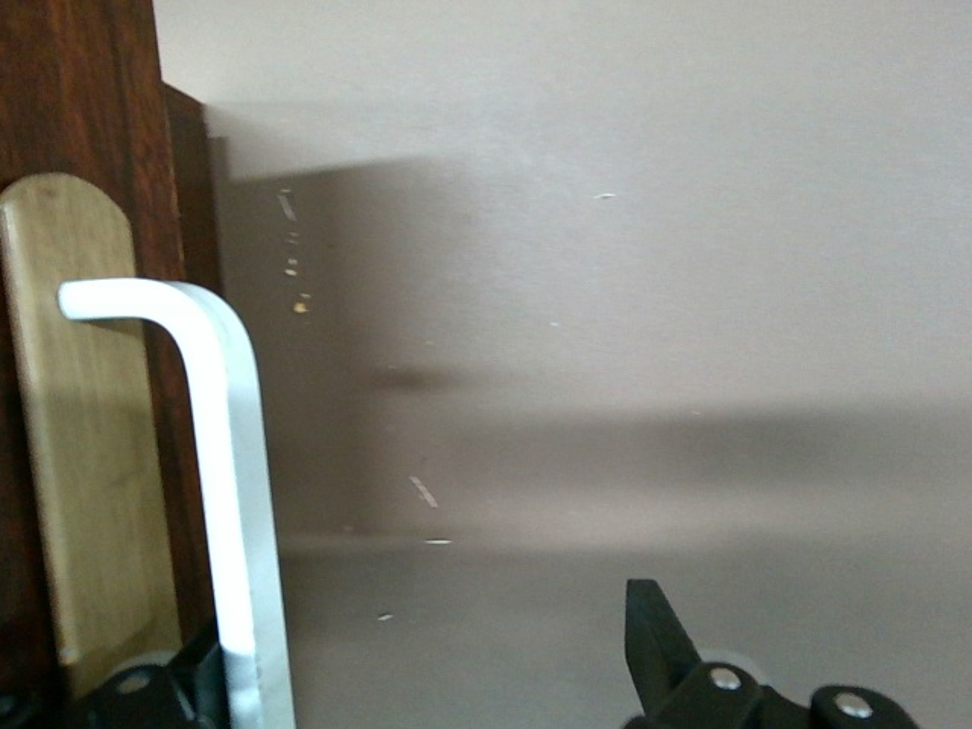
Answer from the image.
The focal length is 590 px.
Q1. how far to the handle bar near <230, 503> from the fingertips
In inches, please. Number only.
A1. 3.0

